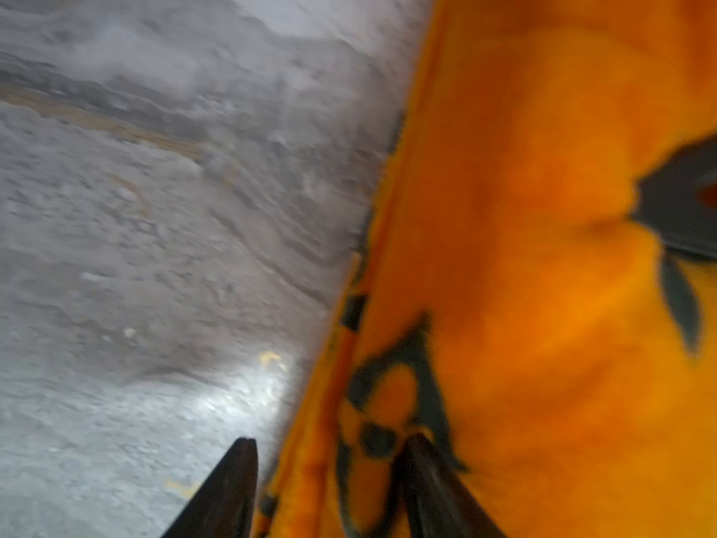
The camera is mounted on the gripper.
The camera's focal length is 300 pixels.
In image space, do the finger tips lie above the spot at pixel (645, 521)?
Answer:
yes
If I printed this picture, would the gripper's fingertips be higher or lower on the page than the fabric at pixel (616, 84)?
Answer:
lower
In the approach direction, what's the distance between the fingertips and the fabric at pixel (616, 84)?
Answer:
1.9 centimetres
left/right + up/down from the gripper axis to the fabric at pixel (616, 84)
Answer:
6.7 centimetres right, 9.2 centimetres up
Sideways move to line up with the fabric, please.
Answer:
6.7 centimetres right
